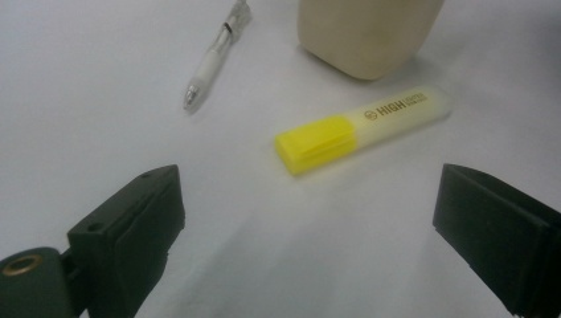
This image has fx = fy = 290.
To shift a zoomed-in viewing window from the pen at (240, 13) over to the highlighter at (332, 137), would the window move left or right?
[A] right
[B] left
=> A
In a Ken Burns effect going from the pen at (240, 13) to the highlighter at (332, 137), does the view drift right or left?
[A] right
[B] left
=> A
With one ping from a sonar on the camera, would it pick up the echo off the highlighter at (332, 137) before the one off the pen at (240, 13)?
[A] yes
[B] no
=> A
